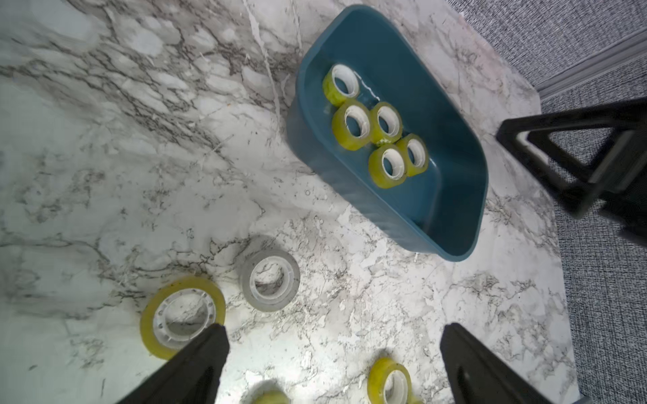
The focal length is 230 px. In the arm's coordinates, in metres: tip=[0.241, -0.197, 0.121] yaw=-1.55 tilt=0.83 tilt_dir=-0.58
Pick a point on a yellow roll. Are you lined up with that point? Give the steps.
Yellow roll: at (182, 316)
Going straight down, the gripper lands at: (266, 296)
Gap right in the image ≈ -0.055 m
Gap up in the image ≈ -0.011 m
Image right, in the arm's axes = (cos(yaw), sin(yaw)) = (cos(-1.55), sin(-1.55)) = (0.021, -1.000)
Image up, in the arm's axes = (-sin(yaw), cos(yaw)) = (1.000, 0.021)
Move = gap right * image right + gap up * image up = -0.055 * (0.021, -1.000) + (-0.011) * (1.000, 0.021) = (-0.012, 0.055) m
New position = tip + move = (0.241, -0.197) + (-0.012, 0.055) = (0.229, -0.142) m
Distance to move = sqrt((-0.012)^2 + 0.055^2) = 0.056 m
Lined up (within 0.02 m)? 0.056 >= 0.02, so no
